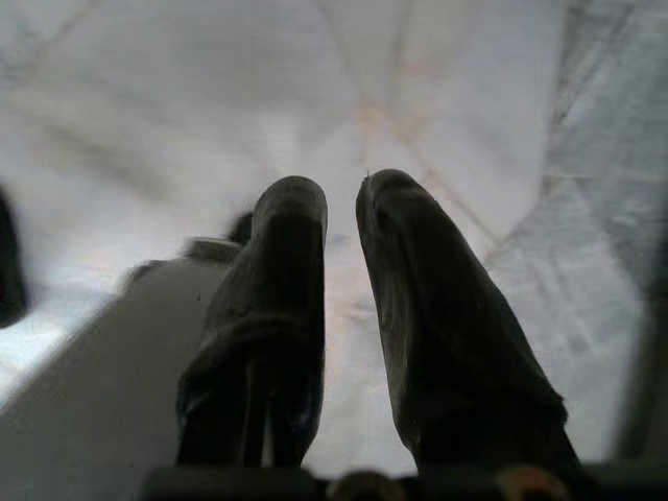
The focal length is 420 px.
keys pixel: No keys in this image
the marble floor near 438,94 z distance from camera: 66 cm
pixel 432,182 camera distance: 68 cm
